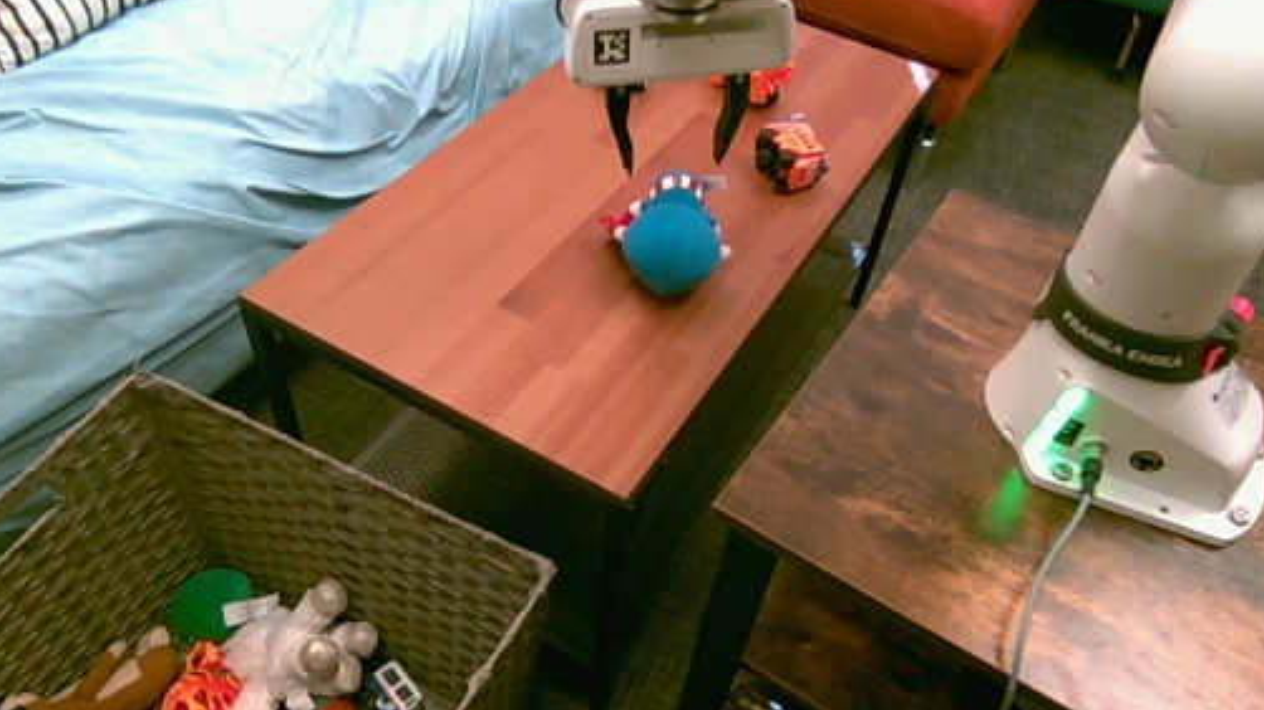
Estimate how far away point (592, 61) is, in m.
0.832
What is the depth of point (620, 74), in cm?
84.5
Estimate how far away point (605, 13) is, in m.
0.806
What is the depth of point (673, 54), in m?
0.842
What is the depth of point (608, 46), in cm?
82.6
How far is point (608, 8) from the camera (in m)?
0.804
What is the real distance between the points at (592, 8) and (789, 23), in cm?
16.9
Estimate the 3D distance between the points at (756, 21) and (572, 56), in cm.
15.9
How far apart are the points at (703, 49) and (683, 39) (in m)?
0.021
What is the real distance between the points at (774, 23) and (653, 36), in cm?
10.4
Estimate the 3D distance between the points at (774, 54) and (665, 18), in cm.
10.8
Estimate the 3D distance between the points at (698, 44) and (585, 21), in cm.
10.1
